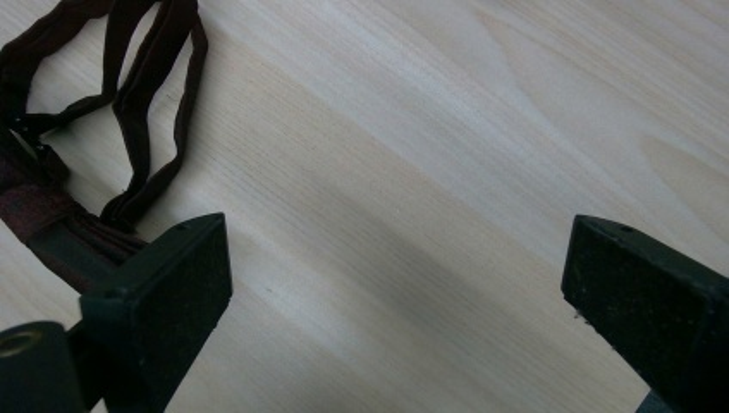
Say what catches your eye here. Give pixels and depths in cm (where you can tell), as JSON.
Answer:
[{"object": "doubled strap", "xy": [147, 129], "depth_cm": 15.9}, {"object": "bow tie", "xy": [52, 214]}]

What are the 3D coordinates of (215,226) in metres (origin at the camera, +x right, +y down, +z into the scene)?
(-0.034, 0.005, 0.086)

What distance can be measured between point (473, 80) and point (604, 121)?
0.057 m

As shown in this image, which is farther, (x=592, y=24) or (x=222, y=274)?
(x=592, y=24)

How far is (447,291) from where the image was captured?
153 mm

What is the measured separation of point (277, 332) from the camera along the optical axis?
0.155 m

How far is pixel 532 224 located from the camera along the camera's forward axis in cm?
15.3

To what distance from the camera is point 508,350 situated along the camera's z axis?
0.497 feet

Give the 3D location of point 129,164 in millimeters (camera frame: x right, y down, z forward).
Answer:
(-100, -18, 159)

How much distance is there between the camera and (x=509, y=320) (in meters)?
0.152

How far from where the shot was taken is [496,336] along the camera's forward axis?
0.498 ft

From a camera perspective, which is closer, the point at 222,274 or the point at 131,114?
the point at 222,274

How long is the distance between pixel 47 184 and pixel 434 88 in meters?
0.155

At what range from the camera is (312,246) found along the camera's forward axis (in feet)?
0.511

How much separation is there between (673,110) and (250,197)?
18.0 centimetres

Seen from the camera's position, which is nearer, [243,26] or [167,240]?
[167,240]

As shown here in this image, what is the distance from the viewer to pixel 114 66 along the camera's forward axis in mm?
160

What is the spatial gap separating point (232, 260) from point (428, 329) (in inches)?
3.39
